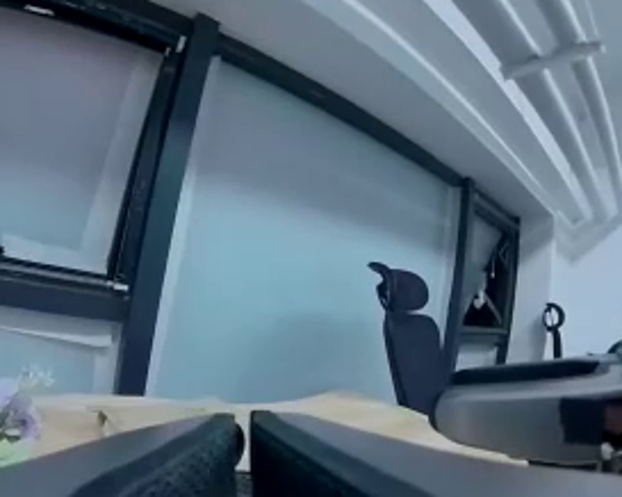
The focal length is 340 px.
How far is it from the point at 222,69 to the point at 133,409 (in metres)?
1.080

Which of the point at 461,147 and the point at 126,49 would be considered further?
the point at 461,147

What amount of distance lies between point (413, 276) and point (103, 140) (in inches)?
44.84

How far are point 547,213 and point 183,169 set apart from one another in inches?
108.29

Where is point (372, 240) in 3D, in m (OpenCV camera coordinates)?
(0.280, -0.036, 1.571)

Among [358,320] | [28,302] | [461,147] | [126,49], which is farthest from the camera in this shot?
[461,147]

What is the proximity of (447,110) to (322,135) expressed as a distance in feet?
1.806

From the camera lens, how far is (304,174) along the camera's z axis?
1.312 m

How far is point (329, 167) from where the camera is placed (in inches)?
55.00

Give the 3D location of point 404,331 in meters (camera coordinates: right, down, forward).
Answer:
(0.307, 0.268, 1.105)

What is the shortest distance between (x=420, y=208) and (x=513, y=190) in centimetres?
83.6

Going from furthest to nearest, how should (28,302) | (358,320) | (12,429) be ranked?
(358,320) → (28,302) → (12,429)

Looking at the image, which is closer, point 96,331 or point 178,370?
point 96,331

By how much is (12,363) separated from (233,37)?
1219 mm

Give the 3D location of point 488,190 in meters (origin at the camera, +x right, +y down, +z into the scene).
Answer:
(1.194, -0.383, 2.225)

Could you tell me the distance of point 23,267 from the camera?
0.686m

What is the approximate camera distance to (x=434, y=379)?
111.0 cm

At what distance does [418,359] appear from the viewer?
1.096m

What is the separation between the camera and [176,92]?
87.4cm

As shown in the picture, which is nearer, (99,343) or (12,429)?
(12,429)

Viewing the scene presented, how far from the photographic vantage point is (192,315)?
1.017 metres

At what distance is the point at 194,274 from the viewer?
1022mm

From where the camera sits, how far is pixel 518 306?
8.683 ft
